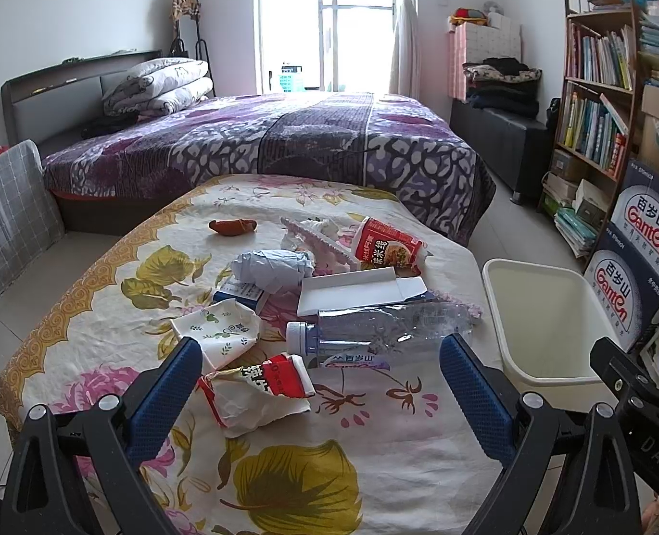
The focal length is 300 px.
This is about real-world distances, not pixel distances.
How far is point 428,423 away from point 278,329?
0.601 feet

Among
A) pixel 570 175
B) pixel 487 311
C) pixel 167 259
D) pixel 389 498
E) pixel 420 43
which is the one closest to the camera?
pixel 389 498

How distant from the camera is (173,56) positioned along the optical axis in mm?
1752

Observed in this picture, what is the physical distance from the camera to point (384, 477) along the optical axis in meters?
0.19

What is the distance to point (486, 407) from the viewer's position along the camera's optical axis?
73mm

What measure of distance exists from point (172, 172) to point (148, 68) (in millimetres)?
1188

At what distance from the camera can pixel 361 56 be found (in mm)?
2130

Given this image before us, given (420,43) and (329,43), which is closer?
(420,43)

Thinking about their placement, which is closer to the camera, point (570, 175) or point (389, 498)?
point (389, 498)

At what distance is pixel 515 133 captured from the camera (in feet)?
3.51

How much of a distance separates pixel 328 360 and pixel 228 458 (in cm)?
12.5

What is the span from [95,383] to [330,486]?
0.864 feet

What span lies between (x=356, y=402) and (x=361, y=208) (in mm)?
368

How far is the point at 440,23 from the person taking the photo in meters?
1.72

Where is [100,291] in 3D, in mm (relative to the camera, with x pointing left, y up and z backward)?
(342, -39, -346)

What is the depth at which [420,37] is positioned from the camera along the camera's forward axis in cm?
183.7

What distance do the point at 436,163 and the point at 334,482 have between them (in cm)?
64.0

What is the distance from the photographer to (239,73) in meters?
2.25

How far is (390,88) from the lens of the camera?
213.2cm

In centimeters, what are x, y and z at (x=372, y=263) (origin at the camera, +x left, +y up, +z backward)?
(-5.9, 0.6, -40.8)

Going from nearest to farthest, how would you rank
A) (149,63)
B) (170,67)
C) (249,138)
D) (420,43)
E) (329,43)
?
(249,138), (149,63), (170,67), (420,43), (329,43)

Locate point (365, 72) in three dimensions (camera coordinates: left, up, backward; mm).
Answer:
(-332, 1731, -2219)

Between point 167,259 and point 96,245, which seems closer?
point 167,259
